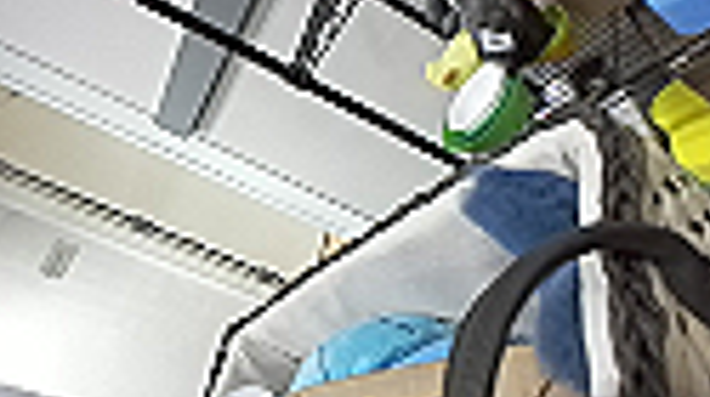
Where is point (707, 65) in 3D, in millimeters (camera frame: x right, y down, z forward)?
(520, -197, 714)

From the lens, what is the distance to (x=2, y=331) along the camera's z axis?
2358 millimetres

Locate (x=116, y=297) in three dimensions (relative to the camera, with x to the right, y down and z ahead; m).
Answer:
(-1.241, 0.518, 2.619)

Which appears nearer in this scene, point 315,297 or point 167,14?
point 315,297

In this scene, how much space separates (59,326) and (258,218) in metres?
1.128

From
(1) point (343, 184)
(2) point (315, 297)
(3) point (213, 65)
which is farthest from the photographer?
(1) point (343, 184)

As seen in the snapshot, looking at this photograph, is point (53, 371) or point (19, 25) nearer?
point (19, 25)

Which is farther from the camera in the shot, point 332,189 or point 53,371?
point 53,371

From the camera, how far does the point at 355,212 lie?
1.924m

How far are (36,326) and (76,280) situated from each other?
0.265 metres

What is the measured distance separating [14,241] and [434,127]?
222.3 centimetres

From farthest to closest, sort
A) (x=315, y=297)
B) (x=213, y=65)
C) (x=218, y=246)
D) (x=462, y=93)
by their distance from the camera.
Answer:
(x=218, y=246), (x=213, y=65), (x=462, y=93), (x=315, y=297)

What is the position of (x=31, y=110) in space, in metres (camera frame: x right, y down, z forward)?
(-1.639, -0.447, 2.539)

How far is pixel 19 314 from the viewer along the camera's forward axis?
7.901 ft

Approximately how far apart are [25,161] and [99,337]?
0.962 metres

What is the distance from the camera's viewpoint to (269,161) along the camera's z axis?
1.759m

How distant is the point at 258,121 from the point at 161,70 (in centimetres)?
31.8

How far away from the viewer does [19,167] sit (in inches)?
99.20

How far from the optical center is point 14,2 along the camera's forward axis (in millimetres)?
1391

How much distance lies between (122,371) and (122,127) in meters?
1.394

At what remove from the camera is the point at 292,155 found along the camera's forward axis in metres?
1.713

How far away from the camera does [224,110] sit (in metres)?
1.577

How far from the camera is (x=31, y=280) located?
2479 millimetres
